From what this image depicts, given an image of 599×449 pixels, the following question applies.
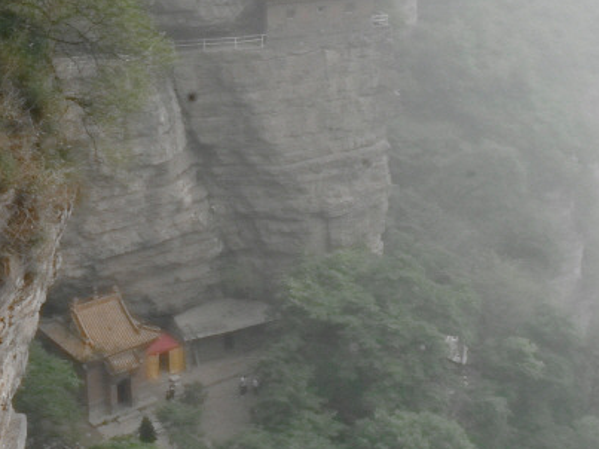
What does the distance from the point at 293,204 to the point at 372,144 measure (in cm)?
283

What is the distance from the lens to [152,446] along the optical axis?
55.6ft

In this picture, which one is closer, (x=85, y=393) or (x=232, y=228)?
(x=85, y=393)

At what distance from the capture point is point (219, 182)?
80.5ft

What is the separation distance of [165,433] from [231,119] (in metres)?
8.03

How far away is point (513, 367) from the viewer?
24060 millimetres

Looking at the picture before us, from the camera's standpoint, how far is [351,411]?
2168 centimetres

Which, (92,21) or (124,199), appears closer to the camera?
(92,21)

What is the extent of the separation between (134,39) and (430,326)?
1300 centimetres

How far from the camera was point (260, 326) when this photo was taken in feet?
79.8

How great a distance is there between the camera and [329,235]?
2527cm

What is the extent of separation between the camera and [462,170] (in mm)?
29661

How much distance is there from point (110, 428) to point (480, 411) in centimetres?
864

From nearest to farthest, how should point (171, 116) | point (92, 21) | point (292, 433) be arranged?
point (92, 21), point (292, 433), point (171, 116)

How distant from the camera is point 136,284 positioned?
2319 cm

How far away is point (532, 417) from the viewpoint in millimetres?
23872

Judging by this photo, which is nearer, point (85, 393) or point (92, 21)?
point (92, 21)

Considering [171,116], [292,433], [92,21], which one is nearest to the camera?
[92,21]

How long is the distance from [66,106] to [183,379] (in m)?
13.9

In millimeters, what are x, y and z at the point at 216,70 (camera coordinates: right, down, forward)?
(-2055, -3759, 23758)

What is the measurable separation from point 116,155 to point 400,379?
11210mm

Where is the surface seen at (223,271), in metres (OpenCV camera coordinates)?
(-1.96, 1.21, 24.74)

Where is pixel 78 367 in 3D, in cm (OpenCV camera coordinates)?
(-485, 314, 2068)
